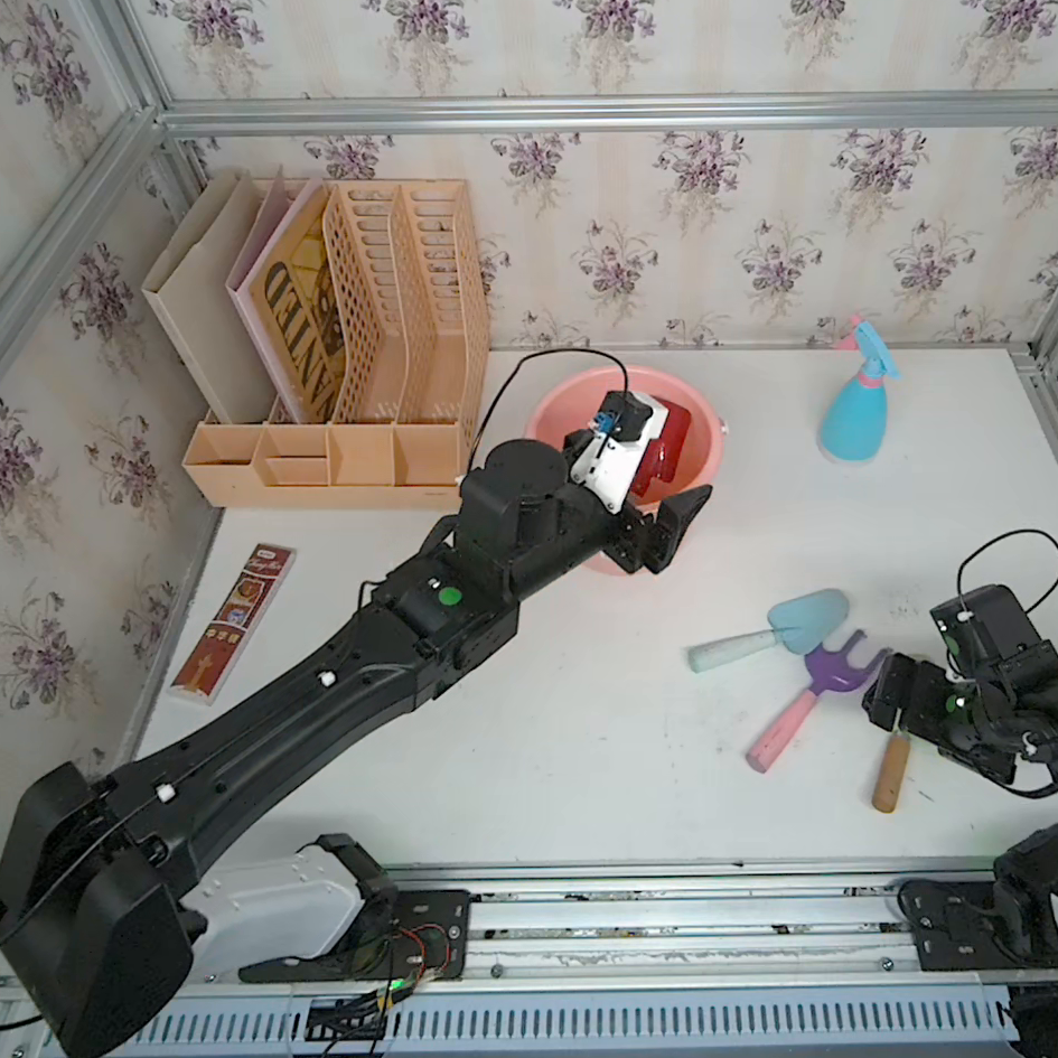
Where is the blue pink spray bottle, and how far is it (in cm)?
(854, 430), 110.0 cm
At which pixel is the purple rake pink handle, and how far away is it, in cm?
(825, 670), 91.0 cm
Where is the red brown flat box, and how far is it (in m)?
(253, 588), 0.958 m
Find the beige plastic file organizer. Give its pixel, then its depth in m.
(415, 244), 1.106 m
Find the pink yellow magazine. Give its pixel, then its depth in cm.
(284, 284), 94.4 cm
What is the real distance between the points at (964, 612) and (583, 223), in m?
0.73
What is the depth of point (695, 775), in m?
0.84
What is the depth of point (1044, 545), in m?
0.68
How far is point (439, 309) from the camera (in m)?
1.21
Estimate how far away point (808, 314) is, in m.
1.23
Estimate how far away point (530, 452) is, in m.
0.57
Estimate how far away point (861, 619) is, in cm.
94.9
